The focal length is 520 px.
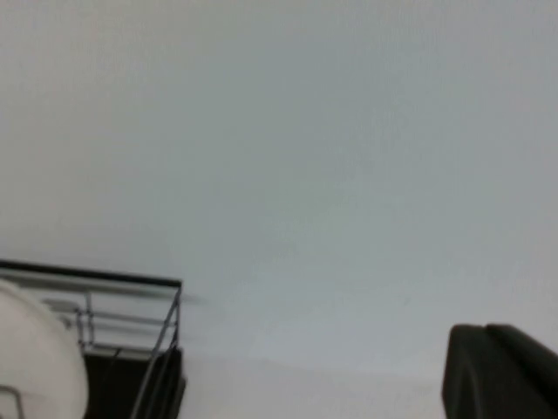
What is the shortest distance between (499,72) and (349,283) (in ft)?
0.859

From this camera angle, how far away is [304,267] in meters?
0.582

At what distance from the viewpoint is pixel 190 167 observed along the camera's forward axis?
536 mm

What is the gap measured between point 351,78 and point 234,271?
24.3cm

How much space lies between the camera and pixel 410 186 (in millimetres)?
538

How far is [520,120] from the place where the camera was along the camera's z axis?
50.9 centimetres

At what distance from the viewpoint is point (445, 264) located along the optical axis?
575mm

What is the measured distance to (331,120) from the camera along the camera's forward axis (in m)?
0.513

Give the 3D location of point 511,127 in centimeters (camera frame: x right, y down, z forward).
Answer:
(23.2, -8.6, 51.1)

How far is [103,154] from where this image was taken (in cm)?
53.4

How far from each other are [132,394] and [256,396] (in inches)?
5.20

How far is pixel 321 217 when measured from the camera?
0.555 metres

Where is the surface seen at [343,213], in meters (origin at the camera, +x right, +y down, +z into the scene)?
(0.077, -0.002, 0.552)

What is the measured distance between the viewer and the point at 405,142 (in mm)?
519

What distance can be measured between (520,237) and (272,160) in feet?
0.902

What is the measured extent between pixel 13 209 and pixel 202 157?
0.696ft

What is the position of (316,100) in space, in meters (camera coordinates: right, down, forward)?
(0.044, -0.111, 0.506)

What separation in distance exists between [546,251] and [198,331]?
39.7 centimetres
